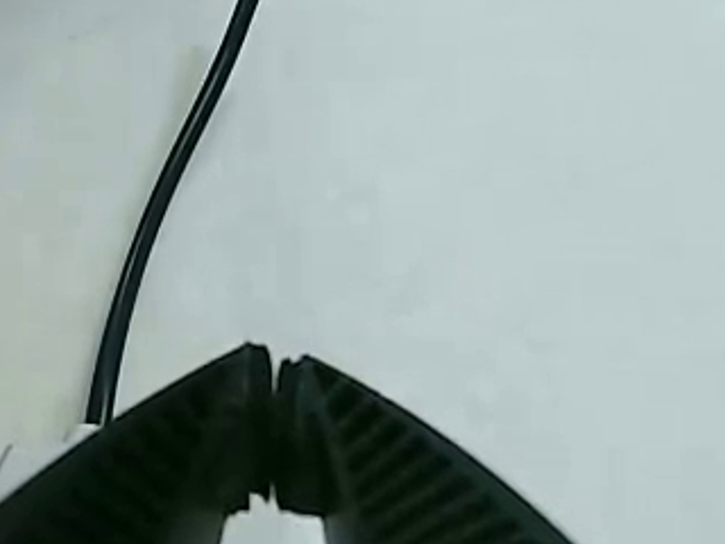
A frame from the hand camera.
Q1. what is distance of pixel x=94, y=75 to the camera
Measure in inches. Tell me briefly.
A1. The depth is 10.3 inches.

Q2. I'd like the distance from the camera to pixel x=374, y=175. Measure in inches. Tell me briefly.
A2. Roughly 9.9 inches.

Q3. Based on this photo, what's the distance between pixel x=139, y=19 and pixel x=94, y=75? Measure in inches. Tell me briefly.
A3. I'd say 0.9 inches.

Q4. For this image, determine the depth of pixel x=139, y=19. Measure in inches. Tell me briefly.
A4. Approximately 10.8 inches.

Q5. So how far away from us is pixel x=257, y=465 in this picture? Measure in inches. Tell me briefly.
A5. About 5.0 inches.

